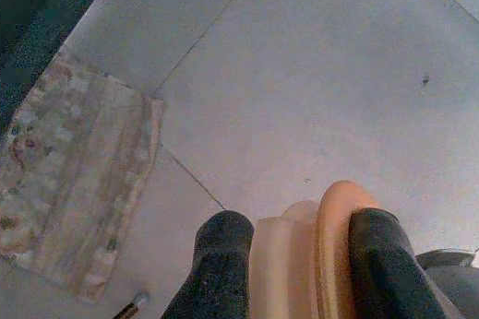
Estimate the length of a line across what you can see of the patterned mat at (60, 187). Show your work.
Real size ≈ 38.5 cm
Opposite edges: (20, 265), (118, 79)
Apparent size = √((118 - 20)² + (265 - 79)²) = 210 px
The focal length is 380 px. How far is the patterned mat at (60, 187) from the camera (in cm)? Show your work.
Distance = focal length × real size / apparent size = 380 × 38.5 / 210 = 69.7 cm
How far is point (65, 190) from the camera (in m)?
0.667
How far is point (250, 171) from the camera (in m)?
0.647
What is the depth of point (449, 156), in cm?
59.6
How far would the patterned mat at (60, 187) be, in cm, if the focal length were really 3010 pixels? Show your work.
Distance = focal length × real size / apparent size = 3010 × 38.5 / 210 = 551.8 cm
